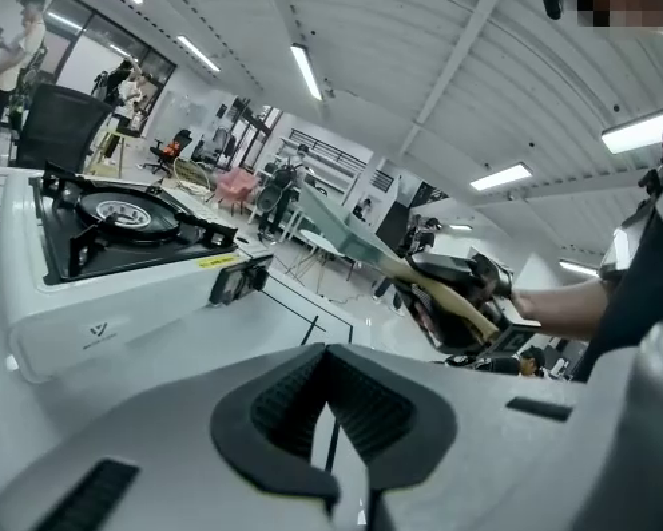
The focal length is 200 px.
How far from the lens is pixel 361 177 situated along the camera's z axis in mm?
4081

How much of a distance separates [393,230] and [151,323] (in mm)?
5504

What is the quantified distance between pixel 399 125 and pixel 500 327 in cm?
380.4

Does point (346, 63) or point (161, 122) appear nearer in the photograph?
point (346, 63)

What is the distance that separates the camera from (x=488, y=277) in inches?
8.97

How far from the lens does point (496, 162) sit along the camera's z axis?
229.3 cm

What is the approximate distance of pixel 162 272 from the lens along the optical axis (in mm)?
137

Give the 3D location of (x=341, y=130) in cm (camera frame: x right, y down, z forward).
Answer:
(23.3, -291.4, 381.6)

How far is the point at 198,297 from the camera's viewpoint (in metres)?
0.194

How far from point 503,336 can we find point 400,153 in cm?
442.4

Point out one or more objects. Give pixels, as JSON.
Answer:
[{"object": "stove", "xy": [119, 224]}, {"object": "pan", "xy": [346, 224]}]

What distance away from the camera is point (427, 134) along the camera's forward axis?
270.2 centimetres

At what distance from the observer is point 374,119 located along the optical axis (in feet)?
10.227

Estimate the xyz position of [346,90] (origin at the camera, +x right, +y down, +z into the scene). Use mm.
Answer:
(273, -2868, 2631)

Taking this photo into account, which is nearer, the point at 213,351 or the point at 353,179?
the point at 213,351

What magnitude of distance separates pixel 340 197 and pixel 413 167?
1670mm

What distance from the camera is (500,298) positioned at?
0.697 feet

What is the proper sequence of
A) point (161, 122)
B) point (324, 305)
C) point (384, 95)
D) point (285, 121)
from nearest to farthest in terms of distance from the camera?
1. point (324, 305)
2. point (384, 95)
3. point (161, 122)
4. point (285, 121)
